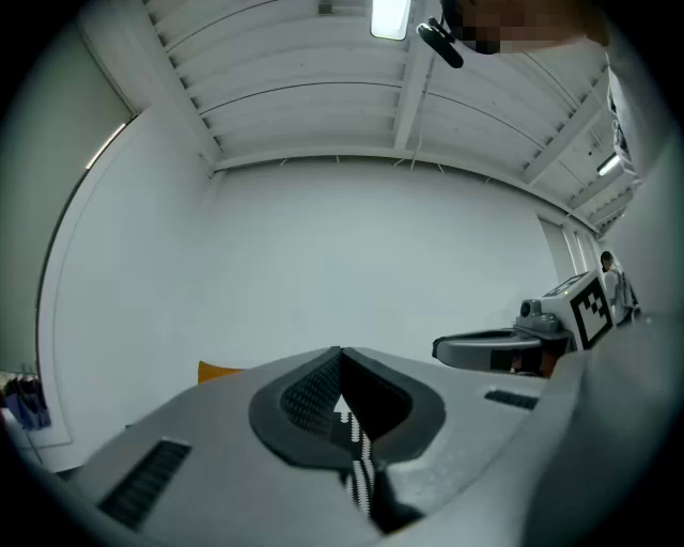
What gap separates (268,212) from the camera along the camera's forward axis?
4.444 ft

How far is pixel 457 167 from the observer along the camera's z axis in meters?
1.385

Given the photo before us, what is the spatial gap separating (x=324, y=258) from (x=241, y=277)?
684 millimetres

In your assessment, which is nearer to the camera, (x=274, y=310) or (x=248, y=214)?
(x=274, y=310)

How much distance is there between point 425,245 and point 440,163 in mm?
1069

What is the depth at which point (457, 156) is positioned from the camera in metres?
1.361

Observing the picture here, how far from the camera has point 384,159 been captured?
1554 mm

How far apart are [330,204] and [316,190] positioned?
227 mm

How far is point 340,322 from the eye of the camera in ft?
3.423

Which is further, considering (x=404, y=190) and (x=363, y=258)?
(x=404, y=190)

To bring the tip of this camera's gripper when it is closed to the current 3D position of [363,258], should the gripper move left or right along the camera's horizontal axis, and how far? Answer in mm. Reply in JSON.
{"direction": "right", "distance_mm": 168}

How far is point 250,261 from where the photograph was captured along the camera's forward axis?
1204 mm

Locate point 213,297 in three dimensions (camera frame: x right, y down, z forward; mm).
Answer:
(-1032, 212, 1106)

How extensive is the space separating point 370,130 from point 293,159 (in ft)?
2.949

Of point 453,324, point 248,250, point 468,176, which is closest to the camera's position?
point 453,324

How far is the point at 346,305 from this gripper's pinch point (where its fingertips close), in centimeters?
98.6

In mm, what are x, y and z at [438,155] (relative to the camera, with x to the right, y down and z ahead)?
(1034, -1223, 1320)

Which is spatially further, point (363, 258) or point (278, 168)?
point (278, 168)

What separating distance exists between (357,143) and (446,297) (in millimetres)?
1693

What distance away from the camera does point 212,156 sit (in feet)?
4.271

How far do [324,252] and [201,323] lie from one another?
1.162 m

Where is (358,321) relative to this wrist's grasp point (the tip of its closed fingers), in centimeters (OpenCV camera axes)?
(11.4, 27.8, 93.3)

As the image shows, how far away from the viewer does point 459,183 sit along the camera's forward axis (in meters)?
1.451

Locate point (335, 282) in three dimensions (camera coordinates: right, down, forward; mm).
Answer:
(-36, 78, 1131)

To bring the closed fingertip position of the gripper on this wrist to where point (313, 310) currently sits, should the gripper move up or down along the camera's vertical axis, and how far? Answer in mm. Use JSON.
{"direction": "down", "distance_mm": 212}

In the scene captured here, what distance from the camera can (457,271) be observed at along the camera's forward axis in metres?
1.129

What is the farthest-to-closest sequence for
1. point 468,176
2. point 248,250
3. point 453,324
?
point 468,176 → point 248,250 → point 453,324
